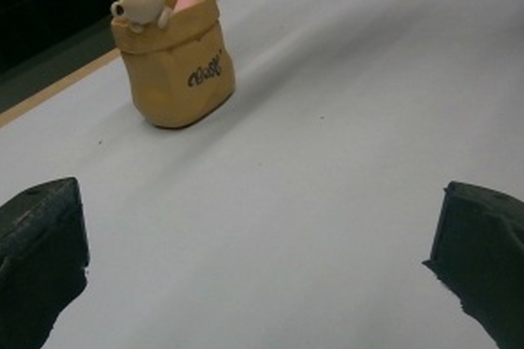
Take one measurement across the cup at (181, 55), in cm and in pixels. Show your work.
Actual size ≈ 7.3 cm
Endpoints: (127, 70), (223, 45)
Apparent size = √((223 − 127)² + (70 − 45)²) = 99 px
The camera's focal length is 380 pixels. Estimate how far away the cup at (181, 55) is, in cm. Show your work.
Depth = focal length × actual size / apparent size = 380 × 7.3 / 99 = 28.0 cm
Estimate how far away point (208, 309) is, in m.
0.174
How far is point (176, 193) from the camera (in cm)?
23.9
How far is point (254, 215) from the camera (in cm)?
21.0
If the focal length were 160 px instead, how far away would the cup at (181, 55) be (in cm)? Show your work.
Depth = focal length × actual size / apparent size = 160 × 7.3 / 99 = 11.8 cm
